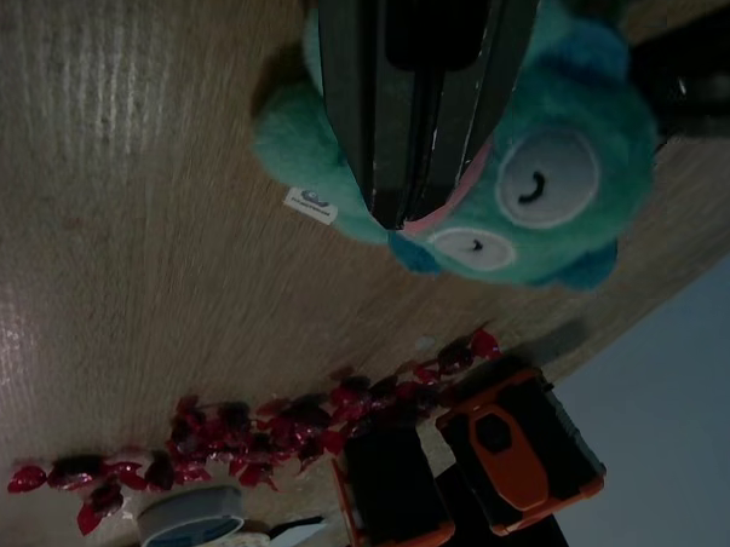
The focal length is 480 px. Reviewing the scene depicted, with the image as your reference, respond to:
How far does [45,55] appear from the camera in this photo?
10.2 cm

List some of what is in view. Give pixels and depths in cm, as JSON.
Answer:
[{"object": "plush", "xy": [539, 195], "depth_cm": 11.4}]

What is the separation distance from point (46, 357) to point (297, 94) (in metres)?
0.140

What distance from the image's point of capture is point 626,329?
37.2 centimetres

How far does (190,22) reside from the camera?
10.6cm

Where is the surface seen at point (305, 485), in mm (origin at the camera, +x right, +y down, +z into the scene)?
(-52, 186, 417)

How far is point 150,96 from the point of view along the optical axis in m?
0.115

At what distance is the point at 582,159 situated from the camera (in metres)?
0.111

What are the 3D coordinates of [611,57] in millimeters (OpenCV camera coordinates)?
(55, -48, 109)

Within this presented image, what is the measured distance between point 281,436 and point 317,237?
15.5 cm

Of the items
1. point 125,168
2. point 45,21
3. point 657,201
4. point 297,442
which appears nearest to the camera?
point 45,21

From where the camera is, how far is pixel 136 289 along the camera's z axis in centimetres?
16.6

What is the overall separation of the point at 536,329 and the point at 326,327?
0.155m

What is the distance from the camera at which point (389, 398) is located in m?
0.302

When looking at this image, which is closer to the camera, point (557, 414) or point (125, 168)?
point (125, 168)

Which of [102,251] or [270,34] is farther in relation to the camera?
[102,251]

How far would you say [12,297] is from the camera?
15.0cm

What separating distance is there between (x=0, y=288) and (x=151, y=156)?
0.223 ft
